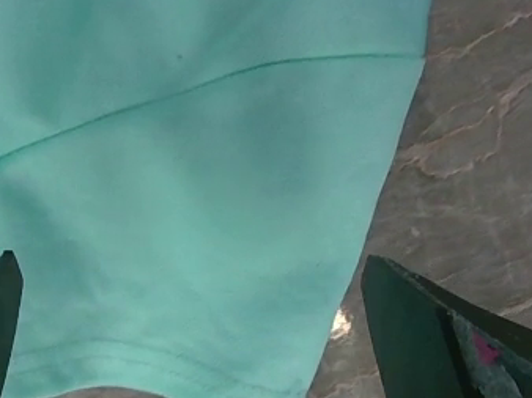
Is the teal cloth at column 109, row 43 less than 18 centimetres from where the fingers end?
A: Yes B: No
A
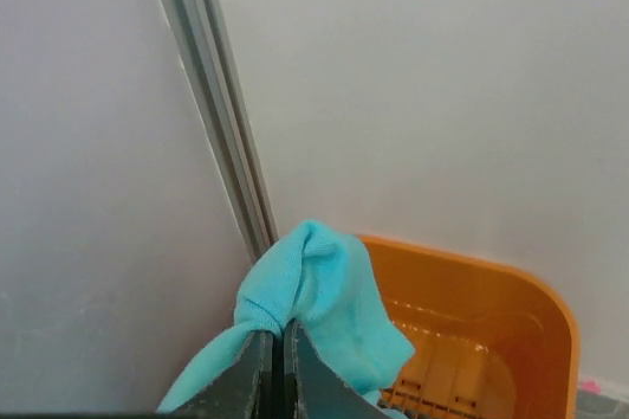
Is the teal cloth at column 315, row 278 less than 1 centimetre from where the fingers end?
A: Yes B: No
B
